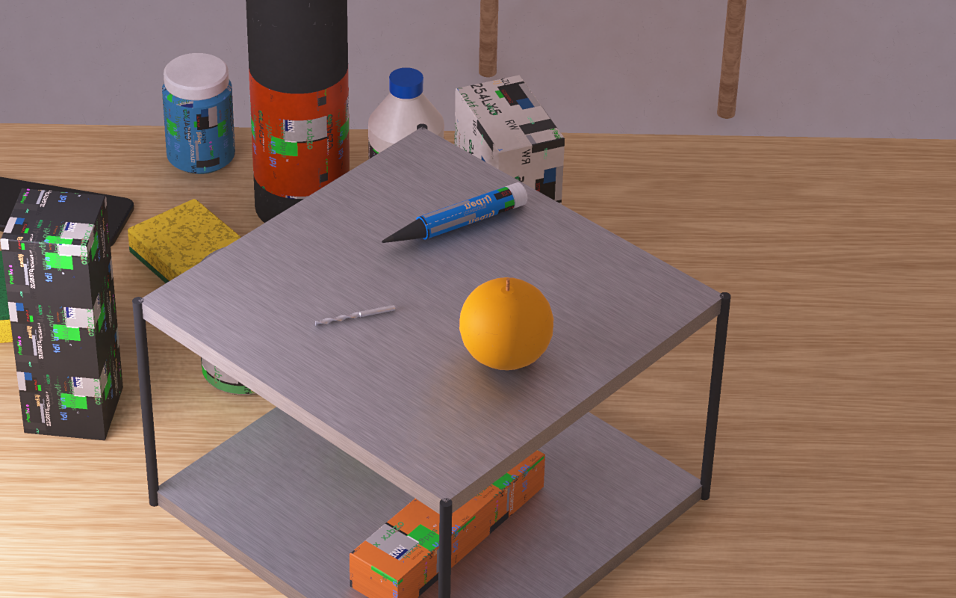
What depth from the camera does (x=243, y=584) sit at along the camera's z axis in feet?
6.604

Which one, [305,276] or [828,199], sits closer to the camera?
[305,276]

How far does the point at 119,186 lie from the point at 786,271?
62.1 centimetres

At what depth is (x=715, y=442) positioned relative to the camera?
6.757 feet

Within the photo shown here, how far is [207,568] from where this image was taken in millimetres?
2025

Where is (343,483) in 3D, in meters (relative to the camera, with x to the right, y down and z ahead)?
(-0.109, 0.148, 2.081)

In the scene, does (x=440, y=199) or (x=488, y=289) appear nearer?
(x=488, y=289)

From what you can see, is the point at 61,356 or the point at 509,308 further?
the point at 61,356

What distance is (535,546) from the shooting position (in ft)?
6.661

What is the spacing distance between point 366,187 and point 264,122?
25.8cm

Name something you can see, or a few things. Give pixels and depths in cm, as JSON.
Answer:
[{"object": "jar", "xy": [198, 113], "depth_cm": 237.2}, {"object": "box", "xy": [415, 535], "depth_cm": 198.4}]

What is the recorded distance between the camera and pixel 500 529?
204.4 cm

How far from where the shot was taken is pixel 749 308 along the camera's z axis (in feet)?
7.501

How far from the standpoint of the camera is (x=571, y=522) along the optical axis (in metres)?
2.051

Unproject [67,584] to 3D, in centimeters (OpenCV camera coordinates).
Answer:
(-31.9, 22.2, 200.8)

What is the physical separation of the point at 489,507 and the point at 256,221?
471mm

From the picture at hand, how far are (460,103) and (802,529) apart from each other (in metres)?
0.482

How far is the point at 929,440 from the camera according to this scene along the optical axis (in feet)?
7.076
